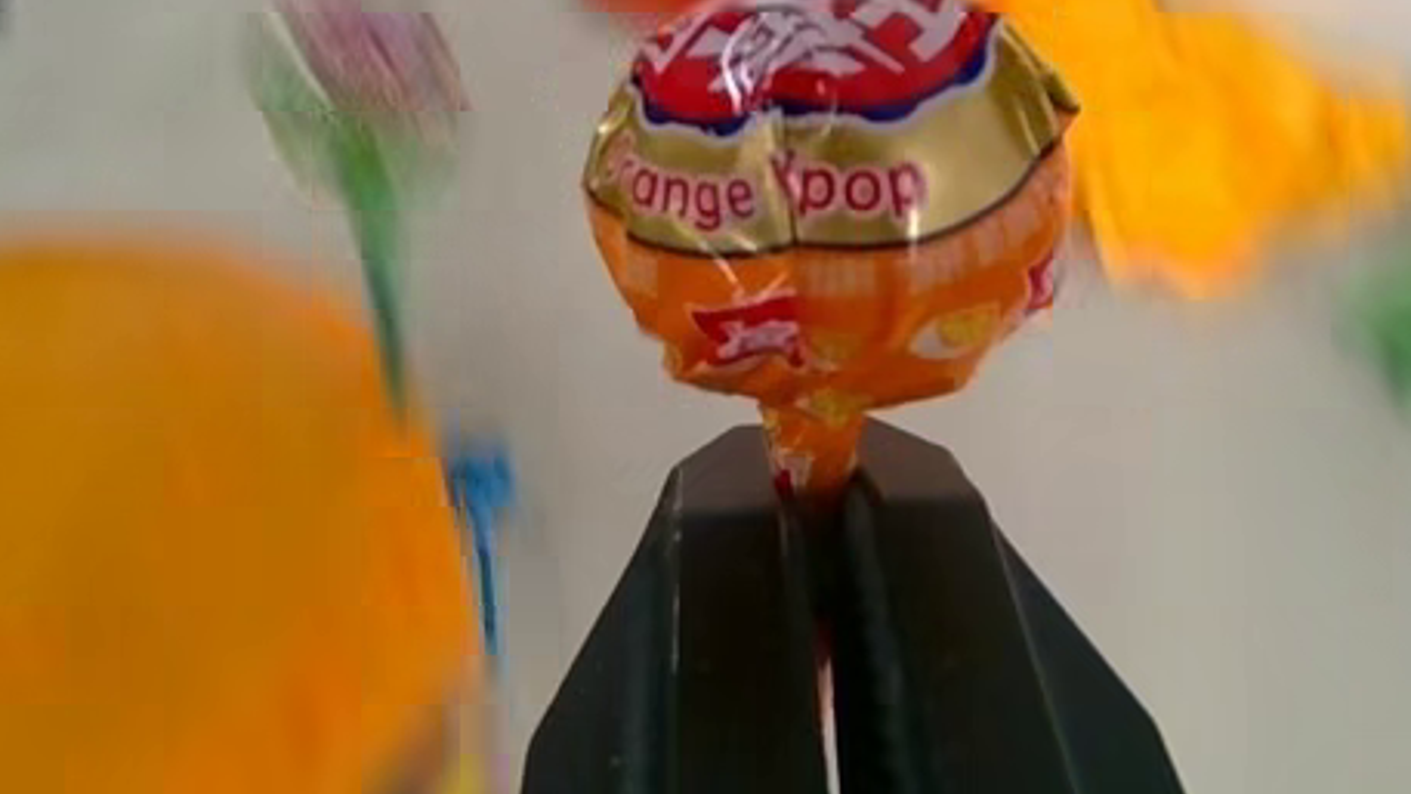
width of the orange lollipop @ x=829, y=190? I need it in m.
0.031
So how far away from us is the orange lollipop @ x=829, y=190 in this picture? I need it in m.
0.074
